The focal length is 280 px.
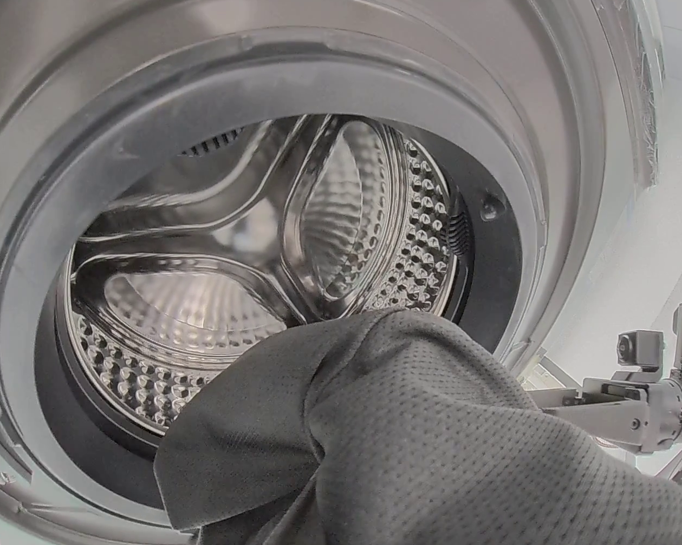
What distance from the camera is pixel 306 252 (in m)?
0.427

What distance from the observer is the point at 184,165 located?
1.001ft

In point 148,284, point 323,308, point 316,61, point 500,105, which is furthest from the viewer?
point 323,308

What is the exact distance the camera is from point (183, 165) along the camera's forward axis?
0.999 ft

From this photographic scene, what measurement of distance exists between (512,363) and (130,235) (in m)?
0.473

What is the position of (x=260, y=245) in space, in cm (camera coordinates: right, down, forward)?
(-11.1, -3.8, 38.5)

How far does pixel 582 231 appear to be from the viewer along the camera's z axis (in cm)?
18.2

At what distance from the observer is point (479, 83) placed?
92 mm

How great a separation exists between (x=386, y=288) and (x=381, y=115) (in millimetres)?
423

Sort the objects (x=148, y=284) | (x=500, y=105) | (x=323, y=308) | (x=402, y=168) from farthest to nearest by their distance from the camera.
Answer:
(x=323, y=308), (x=402, y=168), (x=148, y=284), (x=500, y=105)

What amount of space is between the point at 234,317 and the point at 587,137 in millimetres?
456

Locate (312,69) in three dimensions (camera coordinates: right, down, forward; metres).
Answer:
(-0.008, -0.053, 0.065)

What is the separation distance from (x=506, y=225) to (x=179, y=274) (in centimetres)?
38.3

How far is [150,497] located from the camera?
0.419 feet

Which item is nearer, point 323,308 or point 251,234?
point 251,234

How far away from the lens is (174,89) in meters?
0.055

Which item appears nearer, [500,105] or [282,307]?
[500,105]

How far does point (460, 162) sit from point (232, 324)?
400mm

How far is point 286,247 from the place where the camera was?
40.3 centimetres

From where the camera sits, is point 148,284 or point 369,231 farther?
point 369,231

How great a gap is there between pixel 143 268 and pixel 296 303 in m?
0.236

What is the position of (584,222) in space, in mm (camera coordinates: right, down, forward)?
(189, -46, 177)

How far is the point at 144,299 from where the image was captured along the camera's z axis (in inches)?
13.64
